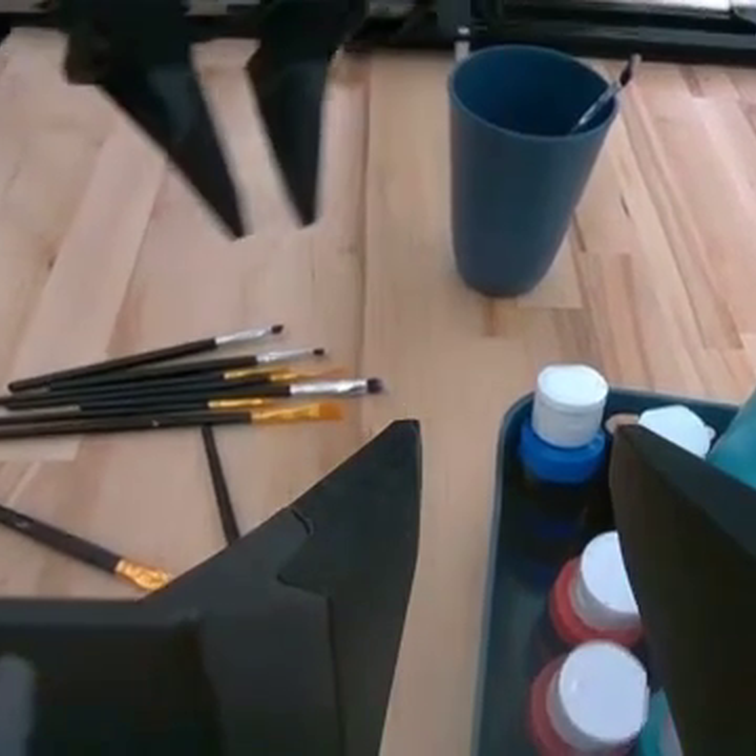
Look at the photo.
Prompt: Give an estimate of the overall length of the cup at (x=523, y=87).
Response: Roughly 131 millimetres

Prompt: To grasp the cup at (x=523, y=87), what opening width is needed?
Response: Roughly 70 millimetres

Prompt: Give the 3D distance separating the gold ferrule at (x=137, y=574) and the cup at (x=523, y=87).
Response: Roughly 313 millimetres

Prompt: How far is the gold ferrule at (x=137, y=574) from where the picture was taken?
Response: Roughly 296 millimetres

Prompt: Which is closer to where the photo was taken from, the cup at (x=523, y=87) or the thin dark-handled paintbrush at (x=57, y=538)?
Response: The thin dark-handled paintbrush

